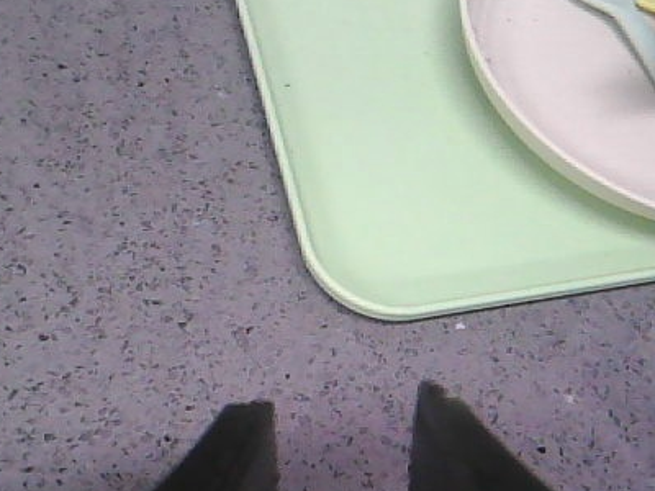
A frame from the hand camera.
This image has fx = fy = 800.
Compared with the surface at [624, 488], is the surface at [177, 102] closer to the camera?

nope

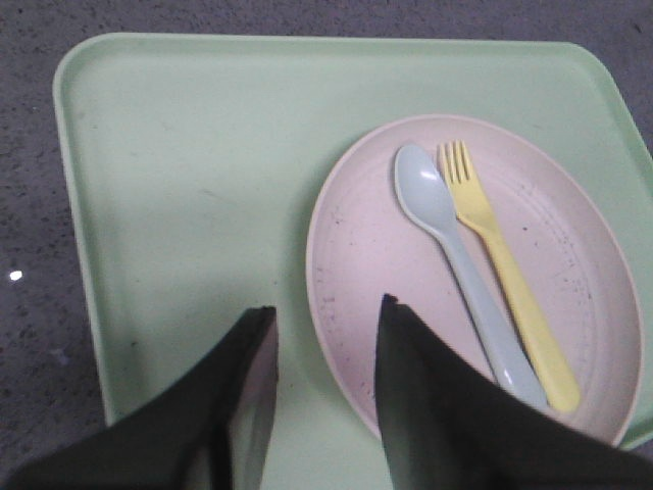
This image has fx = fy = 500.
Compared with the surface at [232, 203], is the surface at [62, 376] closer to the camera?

yep

